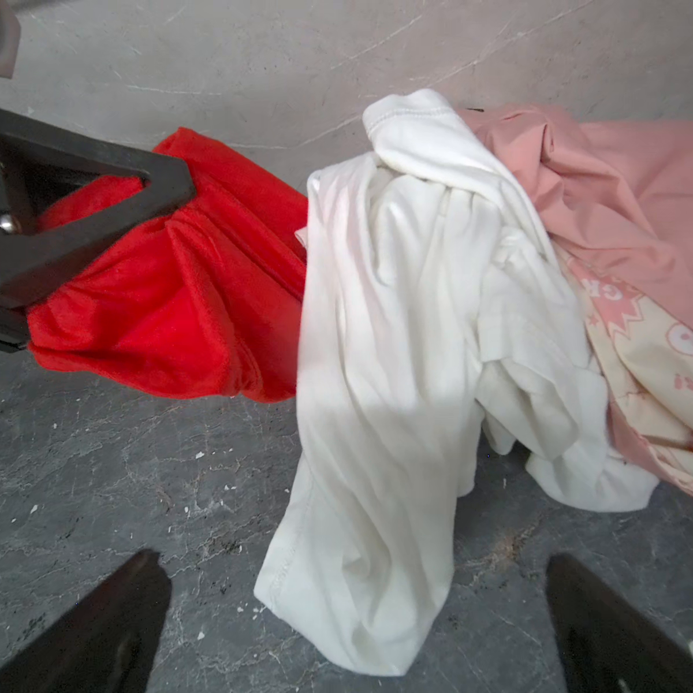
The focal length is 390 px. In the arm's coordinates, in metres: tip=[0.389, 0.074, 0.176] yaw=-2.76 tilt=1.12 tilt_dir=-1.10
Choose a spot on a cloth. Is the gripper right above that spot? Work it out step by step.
Cloth: pixel (173, 312)
Going straight down, the gripper lands at: (402, 618)
Offset right in the picture ≈ -0.076 m
Offset up in the picture ≈ 0.091 m
Picture right, in the arm's axes = (cos(yaw), sin(yaw)) = (cos(-2.76), sin(-2.76)) = (-0.928, -0.372)
Picture up, in the arm's axes = (-sin(yaw), cos(yaw)) = (0.372, -0.928)
Move = offset right × picture right + offset up × picture up = -0.076 × (-0.928, -0.372) + 0.091 × (0.372, -0.928) = (0.104, -0.056) m
Target = tip + move = (0.389, 0.074) + (0.104, -0.056) = (0.493, 0.018) m
Length of the move = √(0.104² + (-0.056)²) = 0.118 m
Lined up (within 0.02 m)? 0.118 ≥ 0.02, so no
